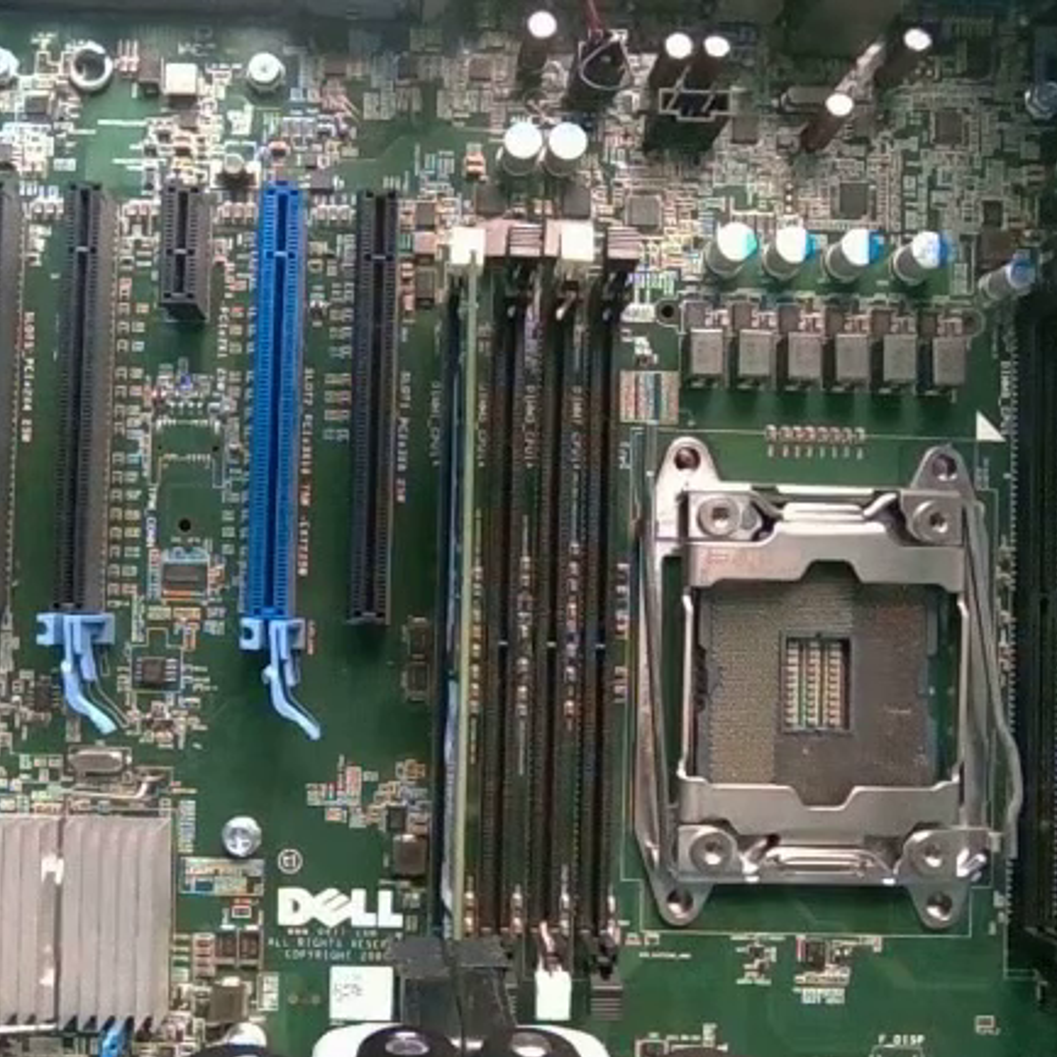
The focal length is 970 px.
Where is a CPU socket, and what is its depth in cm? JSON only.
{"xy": [809, 743], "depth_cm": 20.3}
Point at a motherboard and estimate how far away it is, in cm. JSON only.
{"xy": [565, 640], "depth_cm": 20.4}
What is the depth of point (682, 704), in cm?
20.3
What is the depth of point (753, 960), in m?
0.20
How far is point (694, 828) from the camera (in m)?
0.20
